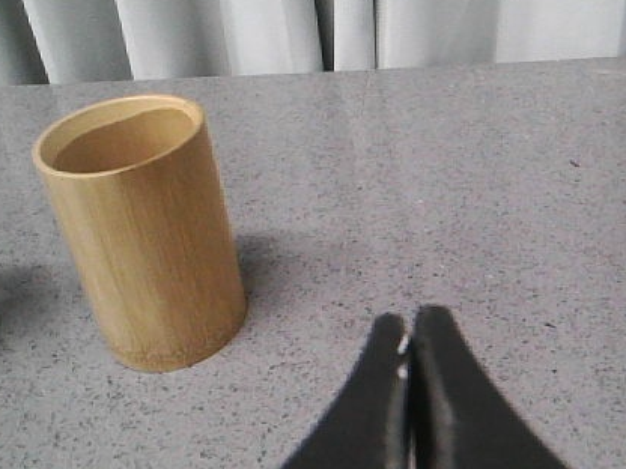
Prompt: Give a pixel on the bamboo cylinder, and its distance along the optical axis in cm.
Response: [142, 226], 35.0 cm

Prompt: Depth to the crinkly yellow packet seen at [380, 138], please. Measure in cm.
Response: The camera can't see the crinkly yellow packet from here.

